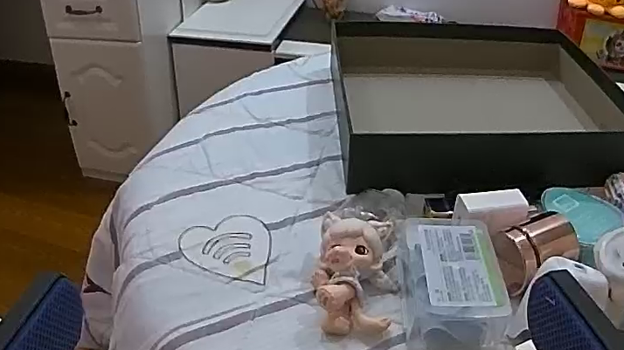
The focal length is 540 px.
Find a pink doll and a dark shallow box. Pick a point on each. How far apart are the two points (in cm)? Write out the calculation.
Pink doll: pixel (354, 244), depth ≈ 32.8 cm
Dark shallow box: pixel (441, 110), depth ≈ 53.3 cm
Gap across the image ≈ 14.0 cm
Depth gap = 53.3 − 32.8 = 20.5 cm
Distance = √(gap across the image² + depth gap²) = √(14.0² + 20.5²) = 24.8 cm
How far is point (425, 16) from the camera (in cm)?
157.7
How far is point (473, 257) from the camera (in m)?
0.32
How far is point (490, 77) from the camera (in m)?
0.60
